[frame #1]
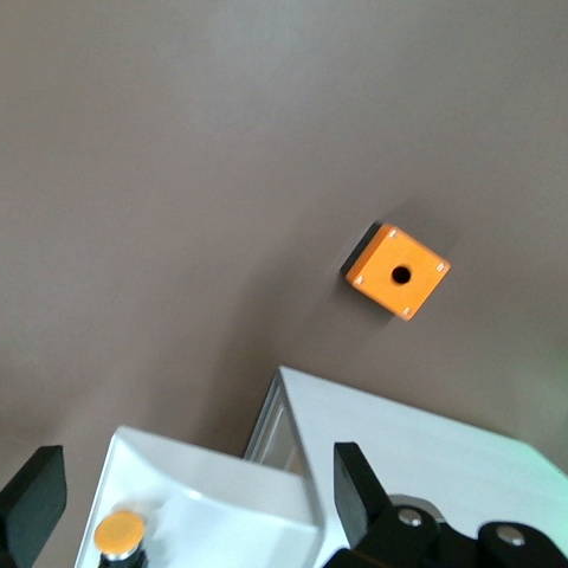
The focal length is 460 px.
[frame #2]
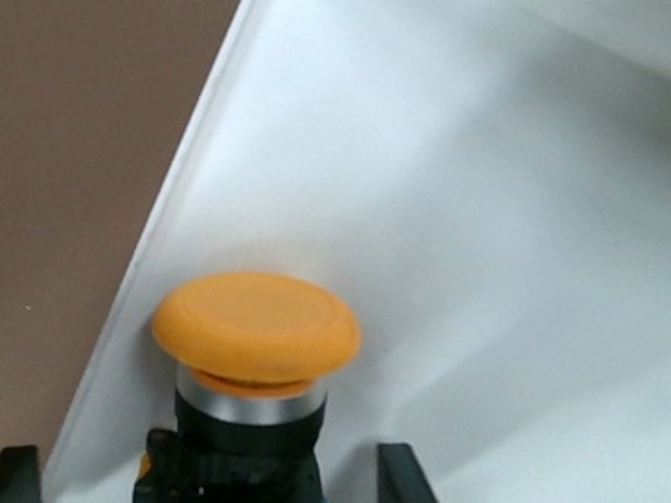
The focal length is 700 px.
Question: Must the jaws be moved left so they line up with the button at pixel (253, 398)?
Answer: nope

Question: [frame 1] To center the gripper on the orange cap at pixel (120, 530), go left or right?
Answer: left

